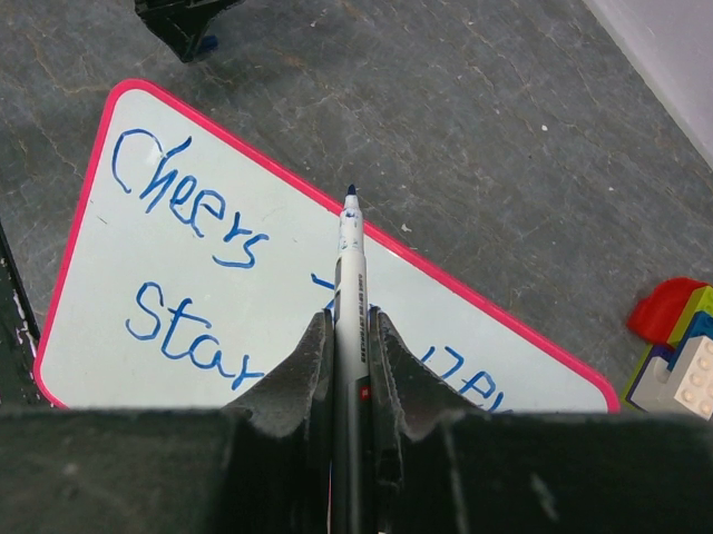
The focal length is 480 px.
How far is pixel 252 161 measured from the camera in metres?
0.278

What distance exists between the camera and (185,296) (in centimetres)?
32.1

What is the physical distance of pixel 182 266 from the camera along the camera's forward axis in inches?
12.38

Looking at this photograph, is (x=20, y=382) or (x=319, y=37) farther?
(x=319, y=37)

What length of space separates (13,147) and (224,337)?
34.8 cm

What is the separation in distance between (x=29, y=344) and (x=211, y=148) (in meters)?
0.291

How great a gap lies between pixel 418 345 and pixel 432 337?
0.010 metres

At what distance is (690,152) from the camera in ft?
1.764

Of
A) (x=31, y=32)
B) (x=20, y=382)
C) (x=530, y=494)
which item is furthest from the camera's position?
(x=31, y=32)

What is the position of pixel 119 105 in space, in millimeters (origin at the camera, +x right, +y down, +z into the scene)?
(-144, -99, 293)

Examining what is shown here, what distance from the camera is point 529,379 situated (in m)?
0.264

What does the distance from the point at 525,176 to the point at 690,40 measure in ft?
0.784

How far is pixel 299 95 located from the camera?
524mm

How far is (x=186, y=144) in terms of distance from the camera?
0.942ft

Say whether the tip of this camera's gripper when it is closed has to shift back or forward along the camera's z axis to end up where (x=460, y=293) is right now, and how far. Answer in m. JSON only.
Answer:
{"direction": "forward", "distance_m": 0.112}

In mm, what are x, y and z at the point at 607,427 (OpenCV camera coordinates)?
(18, 11, 33)

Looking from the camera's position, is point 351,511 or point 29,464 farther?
point 351,511

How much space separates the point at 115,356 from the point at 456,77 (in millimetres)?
448

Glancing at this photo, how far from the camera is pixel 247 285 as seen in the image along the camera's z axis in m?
0.303

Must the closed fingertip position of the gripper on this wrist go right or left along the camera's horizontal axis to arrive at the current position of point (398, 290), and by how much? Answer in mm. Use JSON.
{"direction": "right", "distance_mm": 24}

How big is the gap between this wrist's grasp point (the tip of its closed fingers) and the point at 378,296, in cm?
12.9

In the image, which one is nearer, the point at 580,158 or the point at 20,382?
the point at 20,382

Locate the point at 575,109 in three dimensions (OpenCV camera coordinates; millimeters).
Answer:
(249, -179, 544)

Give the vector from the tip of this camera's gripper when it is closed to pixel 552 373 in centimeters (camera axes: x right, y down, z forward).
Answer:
(10.6, 4.0, 10.9)

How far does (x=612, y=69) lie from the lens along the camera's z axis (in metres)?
0.564

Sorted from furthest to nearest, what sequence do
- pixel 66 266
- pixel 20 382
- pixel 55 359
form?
pixel 20 382, pixel 55 359, pixel 66 266

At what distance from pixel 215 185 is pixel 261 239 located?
0.139 feet
